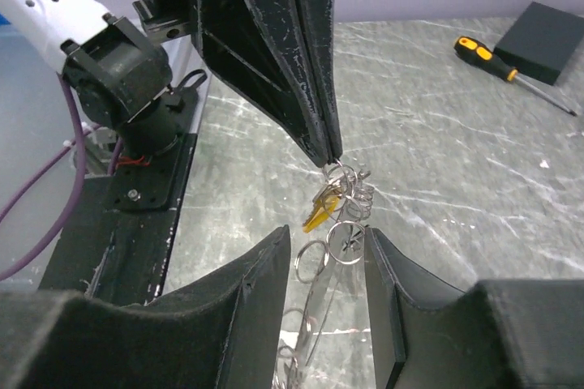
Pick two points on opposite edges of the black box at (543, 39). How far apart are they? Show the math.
Physical size ≈ 10.3 cm
Opposite edges: (515, 22), (570, 56)
Size in pixels = √((570 − 515)² + (56 − 22)²) = 65 px
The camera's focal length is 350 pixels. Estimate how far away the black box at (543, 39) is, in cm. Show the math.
Distance from the camera = focal length × physical size / size in pixels = 350 × 10.3 / 65 = 55.5 cm
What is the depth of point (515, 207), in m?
0.394
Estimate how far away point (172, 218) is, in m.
0.387
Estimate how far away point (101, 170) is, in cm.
42.1
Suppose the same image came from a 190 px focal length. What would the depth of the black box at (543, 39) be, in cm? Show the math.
Distance from the camera = focal length × physical size / size in pixels = 190 × 10.3 / 65 = 30.1 cm
